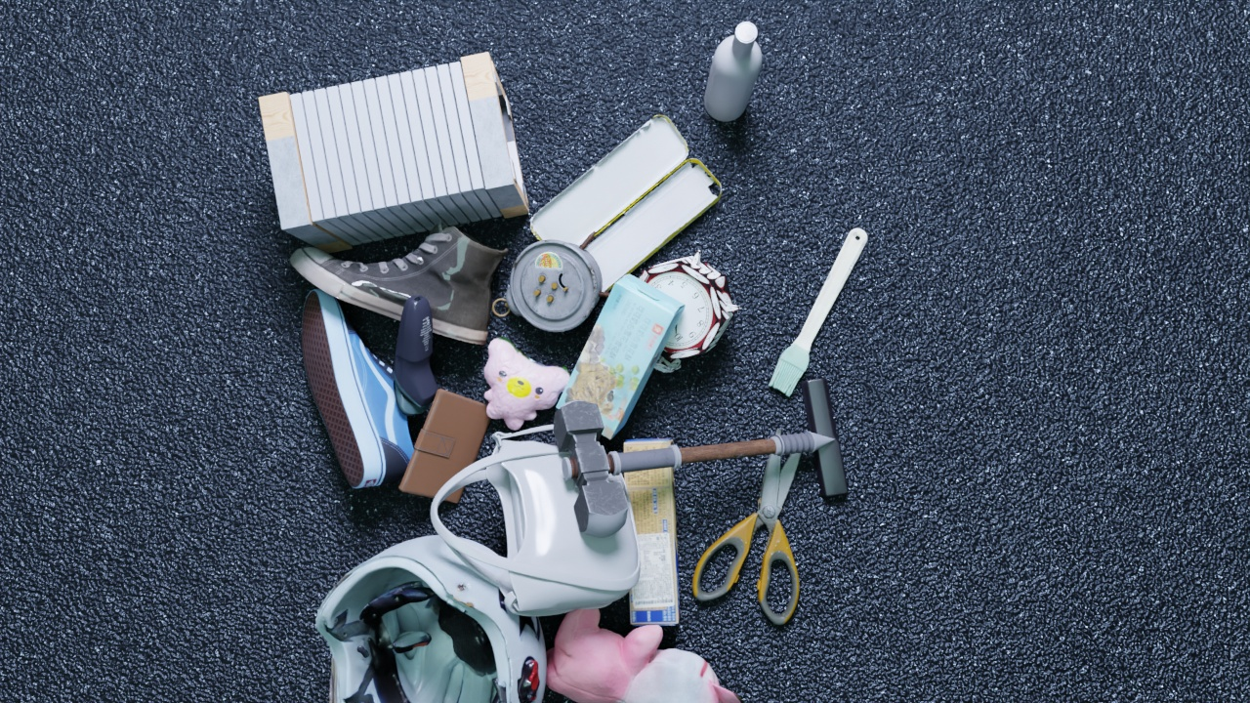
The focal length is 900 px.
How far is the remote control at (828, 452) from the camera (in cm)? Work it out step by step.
Opposite edges: (812, 378), (836, 498)
True size across the line of sight ≈ 14.1 cm
Size in pixels = √((836 − 812)² + (498 − 378)²) = 122 px
Depth = focal length × true size / size in pixels = 900 × 14.1 / 122 = 104.0 cm
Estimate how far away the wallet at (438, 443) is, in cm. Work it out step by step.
Opposite edges: (465, 397), (429, 497)
True size across the line of sight ≈ 12.2 cm
Size in pixels = √((465 − 429)² + (497 − 397)²) = 106 px
Depth = focal length × true size / size in pixels = 900 × 12.2 / 106 = 103.6 cm
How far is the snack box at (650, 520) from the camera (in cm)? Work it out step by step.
Opposite edges: (648, 439), (655, 624)
True size across the line of sight ≈ 21.1 cm
Size in pixels = √((655 − 648)² + (624 − 439)²) = 185 px
Depth = focal length × true size / size in pixels = 900 × 21.1 / 185 = 102.6 cm
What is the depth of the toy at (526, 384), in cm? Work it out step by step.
Opposite edges: (487, 345), (566, 384)
True size across the line of sight ≈ 10.1 cm
Size in pixels = √((566 − 487)² + (384 − 345)²) = 88 px
Depth = focal length × true size / size in pixels = 900 × 10.1 / 88 = 103.3 cm
